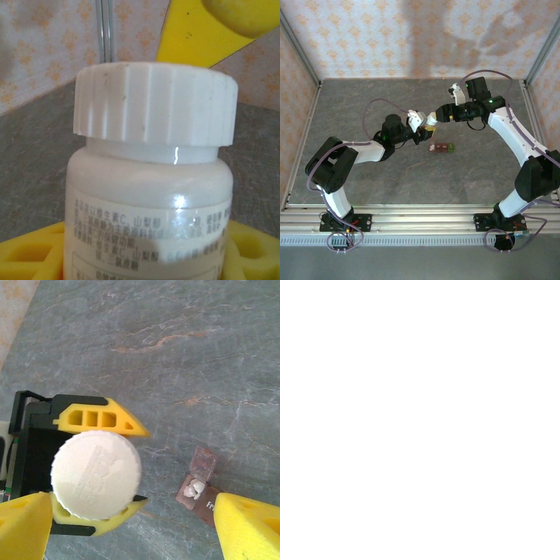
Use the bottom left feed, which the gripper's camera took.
Is the cap at pixel (96, 474) less than 0.4 inches away from the gripper tips or not? (yes/no)
=> No.
